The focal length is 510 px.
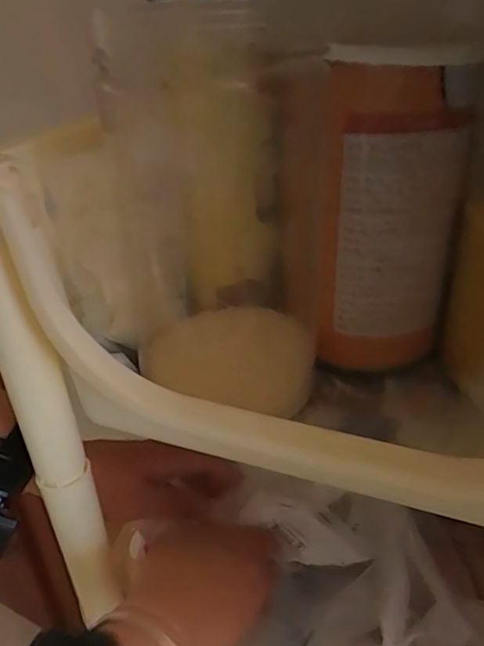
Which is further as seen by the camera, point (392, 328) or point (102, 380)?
point (392, 328)

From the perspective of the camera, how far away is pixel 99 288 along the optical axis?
266 mm

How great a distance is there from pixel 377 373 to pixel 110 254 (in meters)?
0.161

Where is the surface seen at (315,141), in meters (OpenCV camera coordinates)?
(0.037, -0.092, 0.261)

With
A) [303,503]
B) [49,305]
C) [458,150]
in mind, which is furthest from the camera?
[303,503]

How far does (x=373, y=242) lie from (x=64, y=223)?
0.530ft

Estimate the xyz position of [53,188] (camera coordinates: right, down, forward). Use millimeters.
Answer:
(-101, -72, 275)

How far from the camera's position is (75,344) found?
21.5 centimetres

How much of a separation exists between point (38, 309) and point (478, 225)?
209 millimetres

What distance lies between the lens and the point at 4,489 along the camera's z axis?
35.0cm

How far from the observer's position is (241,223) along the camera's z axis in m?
0.317

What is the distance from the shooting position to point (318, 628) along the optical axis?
1.190 feet

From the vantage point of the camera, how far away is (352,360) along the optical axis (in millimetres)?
296

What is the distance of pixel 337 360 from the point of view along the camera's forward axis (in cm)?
29.8

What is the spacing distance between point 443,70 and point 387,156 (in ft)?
0.132

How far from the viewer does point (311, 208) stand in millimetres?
277

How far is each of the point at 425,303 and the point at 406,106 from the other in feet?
0.351

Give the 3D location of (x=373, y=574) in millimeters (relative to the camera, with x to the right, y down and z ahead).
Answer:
(91, 175, 359)

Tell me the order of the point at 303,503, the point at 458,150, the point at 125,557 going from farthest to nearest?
the point at 125,557 → the point at 303,503 → the point at 458,150

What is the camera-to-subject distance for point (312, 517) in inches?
15.08

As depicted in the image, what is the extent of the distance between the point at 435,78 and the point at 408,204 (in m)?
0.056

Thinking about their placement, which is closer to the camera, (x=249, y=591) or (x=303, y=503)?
(x=249, y=591)

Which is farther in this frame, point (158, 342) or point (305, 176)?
point (158, 342)
